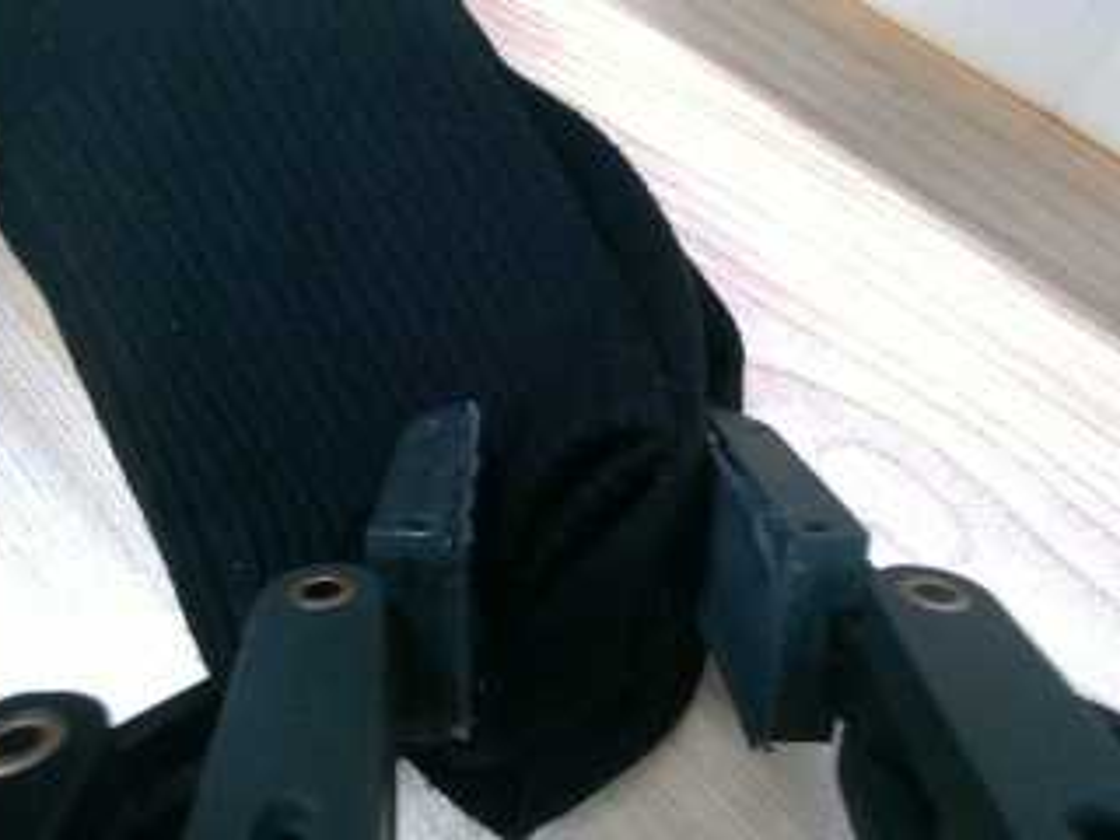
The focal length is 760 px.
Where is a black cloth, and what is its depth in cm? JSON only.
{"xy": [337, 239], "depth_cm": 9.9}
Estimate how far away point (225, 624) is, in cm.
9.7
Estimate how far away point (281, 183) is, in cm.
10.0
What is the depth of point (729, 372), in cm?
11.1
